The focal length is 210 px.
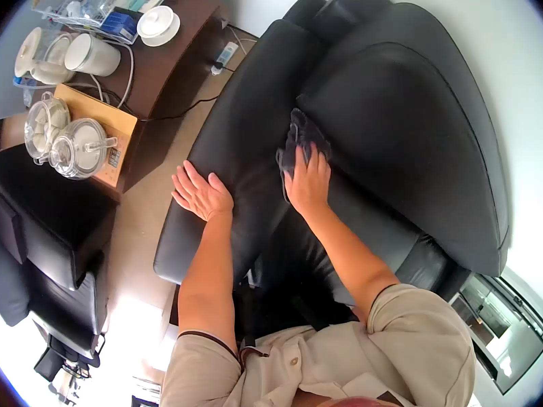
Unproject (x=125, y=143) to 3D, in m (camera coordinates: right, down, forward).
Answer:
(-0.371, -0.150, 0.418)

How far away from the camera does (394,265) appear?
0.943 meters

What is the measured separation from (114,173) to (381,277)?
0.659 m

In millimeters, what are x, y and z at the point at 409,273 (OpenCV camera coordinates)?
(816, 419, 993)

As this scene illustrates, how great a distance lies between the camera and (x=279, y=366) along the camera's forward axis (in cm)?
19.7

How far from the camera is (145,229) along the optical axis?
1149 mm

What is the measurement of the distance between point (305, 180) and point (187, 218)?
280 millimetres

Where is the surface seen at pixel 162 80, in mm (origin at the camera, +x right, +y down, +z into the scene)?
(-286, -318, 422)

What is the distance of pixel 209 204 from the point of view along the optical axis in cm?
42.8

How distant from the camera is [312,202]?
42.1 cm

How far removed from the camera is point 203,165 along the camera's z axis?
1.374 ft

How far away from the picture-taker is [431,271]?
104.1 centimetres

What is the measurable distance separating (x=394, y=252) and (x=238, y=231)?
0.833 meters

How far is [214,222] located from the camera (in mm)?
413

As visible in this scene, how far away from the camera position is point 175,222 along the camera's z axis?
18.31 inches
